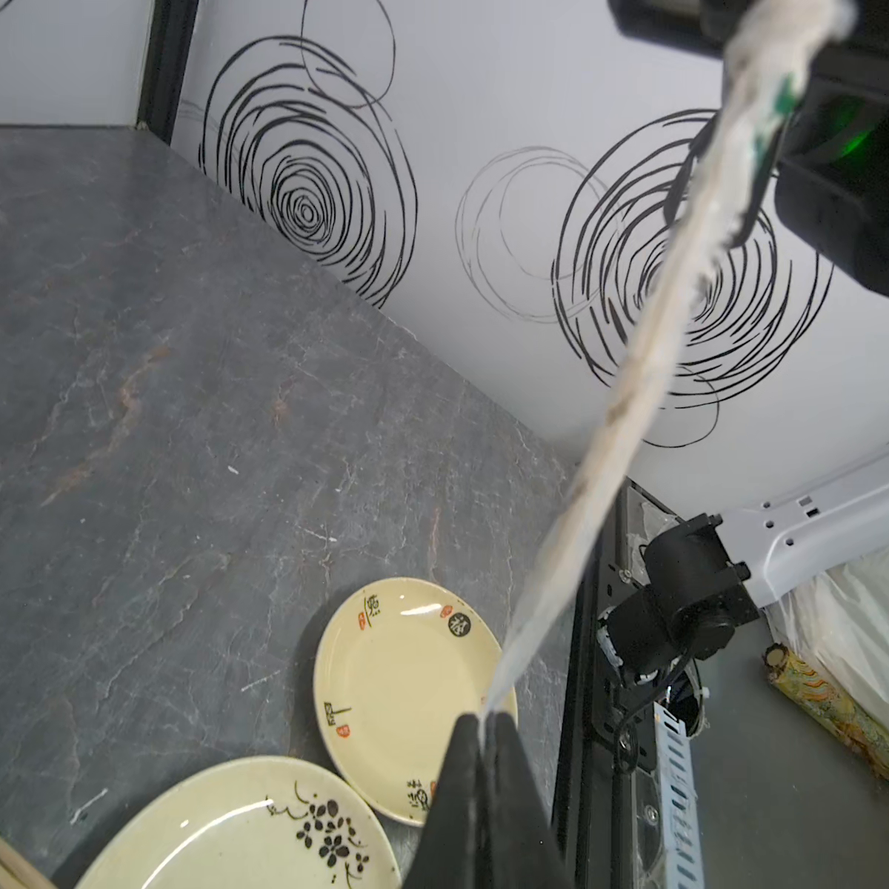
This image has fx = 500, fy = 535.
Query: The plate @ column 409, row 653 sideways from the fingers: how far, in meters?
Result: 0.052m to the left, approximately.
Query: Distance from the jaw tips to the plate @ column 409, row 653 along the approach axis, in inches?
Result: Roughly 7.7in ahead of the tips.
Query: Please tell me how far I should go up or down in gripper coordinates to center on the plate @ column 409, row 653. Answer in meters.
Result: The gripper should go 0.196m down.
